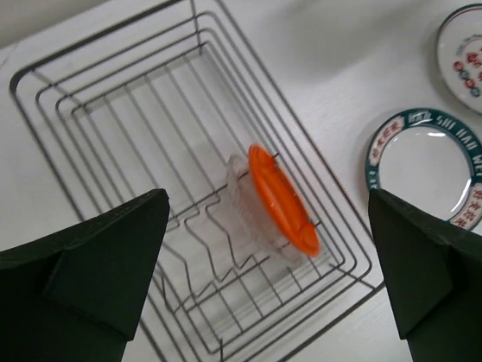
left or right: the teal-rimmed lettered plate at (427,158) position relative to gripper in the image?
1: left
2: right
2
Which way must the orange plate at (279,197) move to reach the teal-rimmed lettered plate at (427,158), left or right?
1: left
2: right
2
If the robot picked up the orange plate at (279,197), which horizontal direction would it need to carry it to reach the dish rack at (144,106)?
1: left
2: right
1
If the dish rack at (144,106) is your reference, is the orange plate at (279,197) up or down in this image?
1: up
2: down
2
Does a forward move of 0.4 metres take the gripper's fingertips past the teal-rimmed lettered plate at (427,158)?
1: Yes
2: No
1
